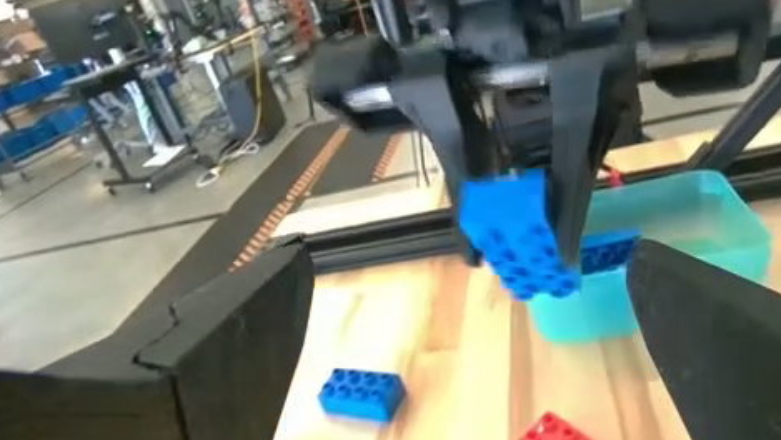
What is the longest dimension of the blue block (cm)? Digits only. 6.7
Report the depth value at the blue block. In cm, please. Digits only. 42.3
